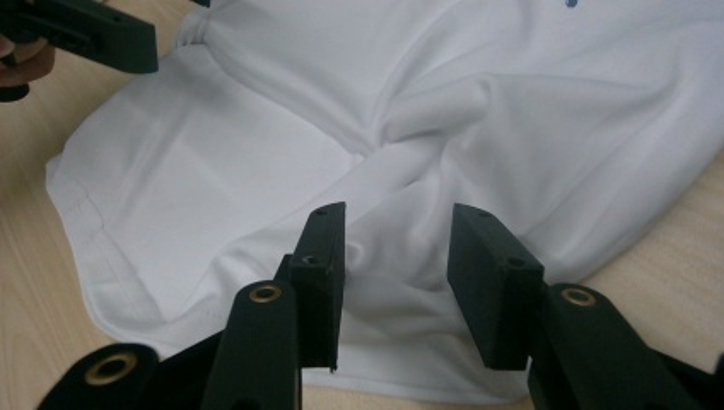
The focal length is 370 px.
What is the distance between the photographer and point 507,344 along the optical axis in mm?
75

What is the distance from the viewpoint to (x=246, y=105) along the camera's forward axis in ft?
0.695

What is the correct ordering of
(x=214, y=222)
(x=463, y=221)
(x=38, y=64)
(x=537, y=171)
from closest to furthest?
(x=463, y=221) → (x=537, y=171) → (x=214, y=222) → (x=38, y=64)

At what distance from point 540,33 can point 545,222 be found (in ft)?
0.327

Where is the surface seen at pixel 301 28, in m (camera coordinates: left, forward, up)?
(0.036, 0.225, 0.108)

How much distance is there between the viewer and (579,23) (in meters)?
0.159

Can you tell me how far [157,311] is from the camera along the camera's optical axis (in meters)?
0.172

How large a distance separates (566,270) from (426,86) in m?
0.106

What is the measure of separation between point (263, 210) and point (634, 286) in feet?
0.479

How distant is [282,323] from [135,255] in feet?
0.544

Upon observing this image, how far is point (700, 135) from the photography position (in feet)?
0.408

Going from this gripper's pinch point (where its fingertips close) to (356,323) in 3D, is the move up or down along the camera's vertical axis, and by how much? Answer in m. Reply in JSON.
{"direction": "down", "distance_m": 0.030}

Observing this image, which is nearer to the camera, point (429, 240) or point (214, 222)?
point (429, 240)

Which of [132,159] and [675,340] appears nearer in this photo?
[675,340]

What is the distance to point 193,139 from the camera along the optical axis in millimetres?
215

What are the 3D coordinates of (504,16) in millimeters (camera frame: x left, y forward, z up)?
(-68, 173, 89)

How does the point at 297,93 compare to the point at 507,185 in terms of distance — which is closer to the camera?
the point at 507,185

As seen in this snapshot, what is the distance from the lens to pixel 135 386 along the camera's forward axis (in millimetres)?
53

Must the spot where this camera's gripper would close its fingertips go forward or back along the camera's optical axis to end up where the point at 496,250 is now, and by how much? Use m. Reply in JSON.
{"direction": "back", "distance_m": 0.034}

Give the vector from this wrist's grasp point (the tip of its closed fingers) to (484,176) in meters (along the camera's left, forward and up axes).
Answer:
(-0.035, 0.021, 0.019)

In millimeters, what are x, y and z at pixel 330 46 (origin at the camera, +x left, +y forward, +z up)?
(17, 208, 90)

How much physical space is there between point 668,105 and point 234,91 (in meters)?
0.209

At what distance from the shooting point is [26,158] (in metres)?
0.272

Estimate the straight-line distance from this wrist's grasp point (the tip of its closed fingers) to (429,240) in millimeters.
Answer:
21

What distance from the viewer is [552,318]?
0.065 metres

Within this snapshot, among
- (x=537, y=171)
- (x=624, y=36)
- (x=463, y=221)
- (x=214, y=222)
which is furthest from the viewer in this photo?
(x=214, y=222)

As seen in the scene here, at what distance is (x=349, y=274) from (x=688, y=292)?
104 millimetres
